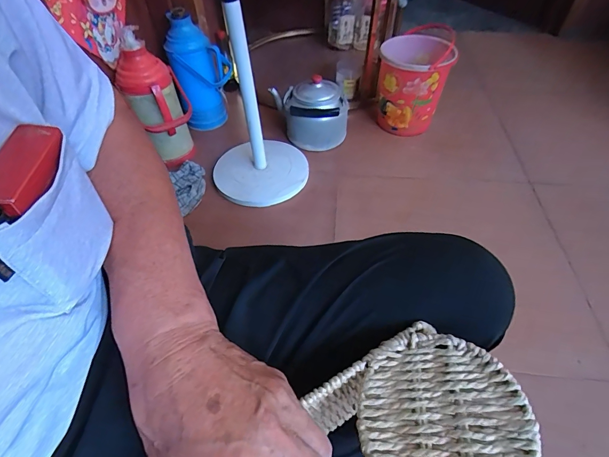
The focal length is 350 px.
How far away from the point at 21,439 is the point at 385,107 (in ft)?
4.016

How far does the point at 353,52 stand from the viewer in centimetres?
168.4

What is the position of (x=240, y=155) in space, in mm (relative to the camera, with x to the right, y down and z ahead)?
(-210, -239, 1137)

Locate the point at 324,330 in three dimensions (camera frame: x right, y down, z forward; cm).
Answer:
(1.8, 9.1, 31.0)

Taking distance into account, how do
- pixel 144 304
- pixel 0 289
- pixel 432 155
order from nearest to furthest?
1. pixel 0 289
2. pixel 144 304
3. pixel 432 155

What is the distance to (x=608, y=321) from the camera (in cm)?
78.6

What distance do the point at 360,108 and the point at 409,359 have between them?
122.9cm

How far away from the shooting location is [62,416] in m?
0.214

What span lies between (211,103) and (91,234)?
113.1 centimetres

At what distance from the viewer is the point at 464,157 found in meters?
1.174

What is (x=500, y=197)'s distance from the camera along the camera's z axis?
1045mm

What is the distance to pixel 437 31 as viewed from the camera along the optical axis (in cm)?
118.0

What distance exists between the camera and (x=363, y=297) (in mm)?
304

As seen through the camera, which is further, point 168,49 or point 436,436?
point 168,49

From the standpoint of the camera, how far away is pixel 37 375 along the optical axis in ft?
0.646

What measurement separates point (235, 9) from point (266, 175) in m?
0.462

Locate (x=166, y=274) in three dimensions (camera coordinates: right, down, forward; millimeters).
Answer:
(-99, 32, 247)

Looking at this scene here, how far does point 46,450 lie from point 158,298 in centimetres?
10.2

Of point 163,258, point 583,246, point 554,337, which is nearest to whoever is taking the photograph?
point 163,258

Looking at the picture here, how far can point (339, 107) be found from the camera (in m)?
1.099

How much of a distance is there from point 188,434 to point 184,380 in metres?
0.028

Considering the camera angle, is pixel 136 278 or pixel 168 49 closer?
pixel 136 278

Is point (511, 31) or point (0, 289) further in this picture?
point (511, 31)
